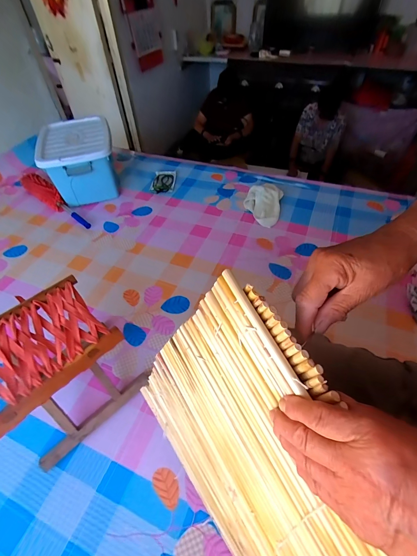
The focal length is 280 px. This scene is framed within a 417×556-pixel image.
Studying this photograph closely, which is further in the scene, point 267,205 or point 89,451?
point 267,205

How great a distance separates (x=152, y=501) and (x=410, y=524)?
59.0 centimetres

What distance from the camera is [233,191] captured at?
3.935ft

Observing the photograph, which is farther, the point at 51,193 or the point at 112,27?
the point at 112,27

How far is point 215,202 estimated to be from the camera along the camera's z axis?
3.849 ft

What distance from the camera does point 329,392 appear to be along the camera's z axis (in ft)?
0.672

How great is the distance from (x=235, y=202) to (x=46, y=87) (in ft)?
3.829

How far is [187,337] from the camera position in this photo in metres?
0.352

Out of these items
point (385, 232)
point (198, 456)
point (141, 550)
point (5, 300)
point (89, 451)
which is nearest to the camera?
point (385, 232)

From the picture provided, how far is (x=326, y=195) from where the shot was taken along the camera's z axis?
1132mm

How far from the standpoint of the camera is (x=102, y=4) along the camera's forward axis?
5.376 ft

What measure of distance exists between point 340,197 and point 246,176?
41.7 centimetres

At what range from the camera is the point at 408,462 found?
0.149m

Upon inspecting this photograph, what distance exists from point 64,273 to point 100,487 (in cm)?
66.1

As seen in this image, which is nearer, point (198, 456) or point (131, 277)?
point (198, 456)

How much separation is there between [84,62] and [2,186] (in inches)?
45.36

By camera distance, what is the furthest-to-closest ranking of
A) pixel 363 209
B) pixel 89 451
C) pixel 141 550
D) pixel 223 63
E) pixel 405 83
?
pixel 223 63 > pixel 405 83 > pixel 363 209 > pixel 89 451 > pixel 141 550

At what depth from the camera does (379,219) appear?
105.2 centimetres

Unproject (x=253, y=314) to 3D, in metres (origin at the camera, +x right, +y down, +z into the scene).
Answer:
(0.040, 0.033, 0.246)

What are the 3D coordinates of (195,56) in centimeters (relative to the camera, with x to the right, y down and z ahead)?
(-10.0, -170.3, 211.6)

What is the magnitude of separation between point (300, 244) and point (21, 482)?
3.336ft

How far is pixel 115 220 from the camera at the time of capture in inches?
45.12

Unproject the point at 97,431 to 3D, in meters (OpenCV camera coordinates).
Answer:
(-0.261, 0.359, 0.644)
